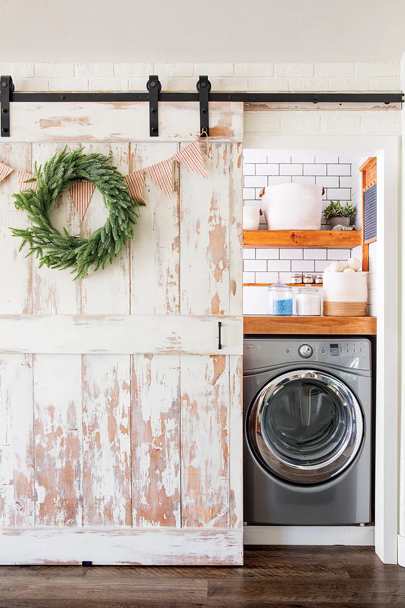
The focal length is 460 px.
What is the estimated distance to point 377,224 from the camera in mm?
2219

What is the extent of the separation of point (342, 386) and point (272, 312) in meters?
0.51

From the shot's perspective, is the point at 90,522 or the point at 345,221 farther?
the point at 345,221

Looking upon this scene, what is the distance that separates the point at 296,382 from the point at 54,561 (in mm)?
1362

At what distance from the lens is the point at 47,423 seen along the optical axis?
2.07 meters

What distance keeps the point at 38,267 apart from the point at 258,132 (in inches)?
45.9

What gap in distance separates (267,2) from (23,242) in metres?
1.36

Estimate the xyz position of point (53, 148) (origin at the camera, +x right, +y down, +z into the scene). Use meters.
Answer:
(-0.66, -0.69, 2.06)

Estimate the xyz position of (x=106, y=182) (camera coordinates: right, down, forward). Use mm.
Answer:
(-413, -521, 1985)

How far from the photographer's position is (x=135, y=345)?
6.74ft

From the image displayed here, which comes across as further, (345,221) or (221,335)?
(345,221)

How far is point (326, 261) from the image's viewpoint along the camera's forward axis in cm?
286

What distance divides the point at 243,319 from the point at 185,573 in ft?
3.75

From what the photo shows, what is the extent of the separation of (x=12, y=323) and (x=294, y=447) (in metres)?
1.43

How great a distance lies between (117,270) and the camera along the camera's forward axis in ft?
6.79

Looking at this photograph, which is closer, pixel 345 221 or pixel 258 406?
pixel 258 406

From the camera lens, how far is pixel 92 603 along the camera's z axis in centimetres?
180

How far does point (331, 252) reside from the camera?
112 inches

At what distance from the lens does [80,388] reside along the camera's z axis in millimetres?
2072

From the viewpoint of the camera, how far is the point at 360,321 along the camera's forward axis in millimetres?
2234

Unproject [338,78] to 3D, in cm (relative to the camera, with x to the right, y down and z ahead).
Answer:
(62, -104, 213)
